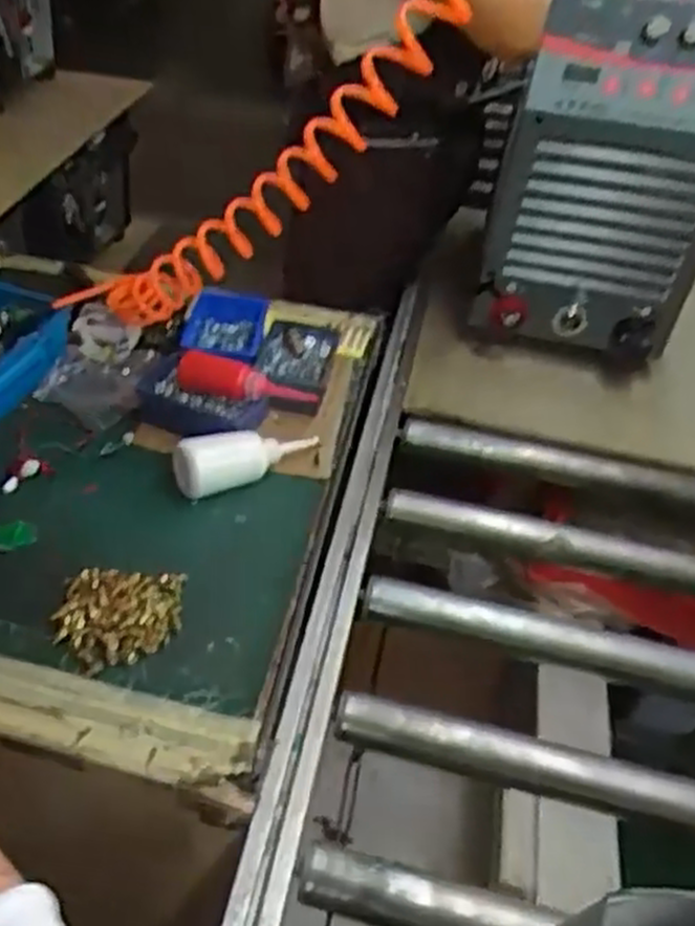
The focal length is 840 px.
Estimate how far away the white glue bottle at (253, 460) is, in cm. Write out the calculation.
Opposite edges: (175, 480), (319, 438)
Physical span ≈ 16.7 cm
Span in pixels = √((319 − 175)² + (480 − 438)²) = 150 px
Distance = focal length × physical span / span in pixels = 840 × 16.7 / 150 = 93.5 cm
